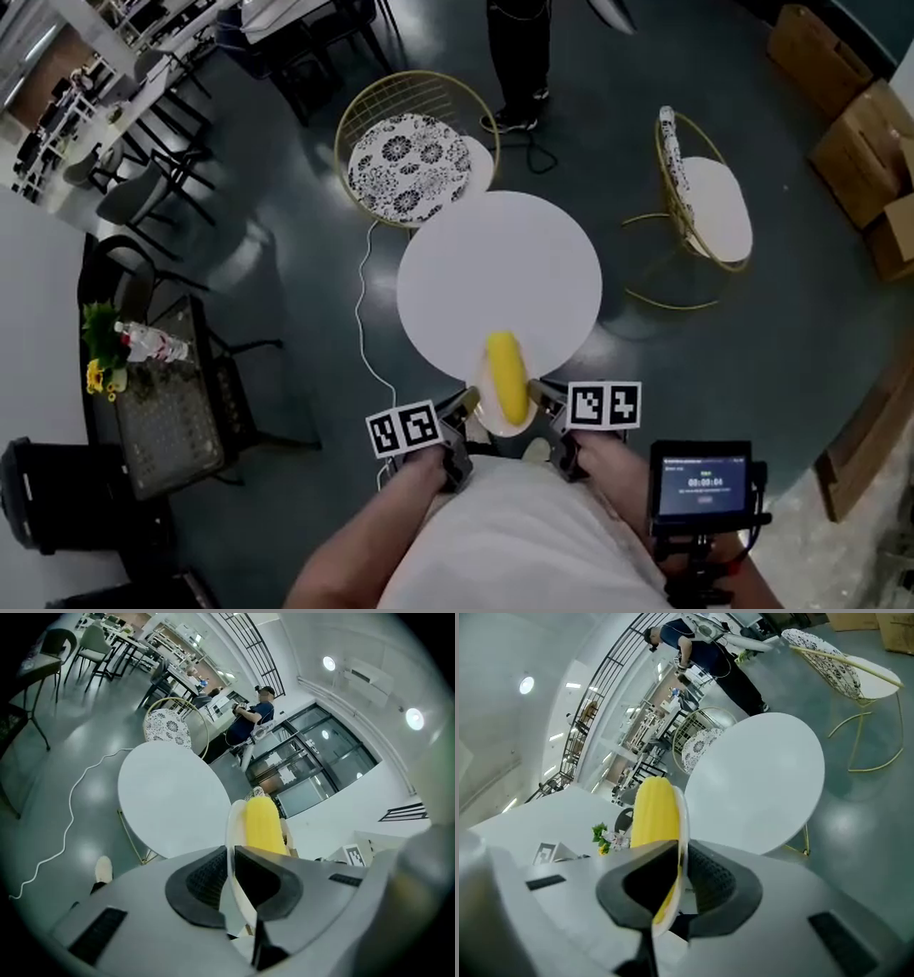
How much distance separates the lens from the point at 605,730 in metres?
3.957

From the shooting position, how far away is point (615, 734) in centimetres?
418.6

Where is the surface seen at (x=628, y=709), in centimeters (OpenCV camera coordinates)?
(-213.5, -309.1, 385.5)

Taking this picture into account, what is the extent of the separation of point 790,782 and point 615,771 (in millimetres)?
5788

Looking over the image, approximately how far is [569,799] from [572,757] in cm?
292.7

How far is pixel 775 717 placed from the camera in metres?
0.309

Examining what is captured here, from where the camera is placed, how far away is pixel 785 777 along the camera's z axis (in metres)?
0.242

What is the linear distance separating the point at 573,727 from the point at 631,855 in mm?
6194

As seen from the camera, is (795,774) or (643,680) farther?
(643,680)

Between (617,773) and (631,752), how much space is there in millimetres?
1174

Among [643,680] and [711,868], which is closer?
[711,868]

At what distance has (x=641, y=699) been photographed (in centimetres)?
384.1

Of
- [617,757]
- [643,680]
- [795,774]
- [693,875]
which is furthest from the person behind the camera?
[617,757]

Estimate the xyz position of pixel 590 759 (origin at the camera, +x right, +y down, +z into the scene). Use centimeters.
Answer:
(-389.3, -134.7, 434.4)

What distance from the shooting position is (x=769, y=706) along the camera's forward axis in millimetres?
1331

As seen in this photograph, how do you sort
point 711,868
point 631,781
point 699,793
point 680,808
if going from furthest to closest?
point 631,781
point 699,793
point 680,808
point 711,868

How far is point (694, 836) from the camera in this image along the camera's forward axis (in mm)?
409

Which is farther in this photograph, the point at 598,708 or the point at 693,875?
the point at 598,708

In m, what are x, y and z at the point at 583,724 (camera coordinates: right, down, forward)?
(-3.911, -2.587, 3.618)

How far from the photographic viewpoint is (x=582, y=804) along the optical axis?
2.829 metres

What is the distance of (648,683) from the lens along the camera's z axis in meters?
3.617

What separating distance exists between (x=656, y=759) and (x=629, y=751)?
149.4cm

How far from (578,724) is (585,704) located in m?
0.804
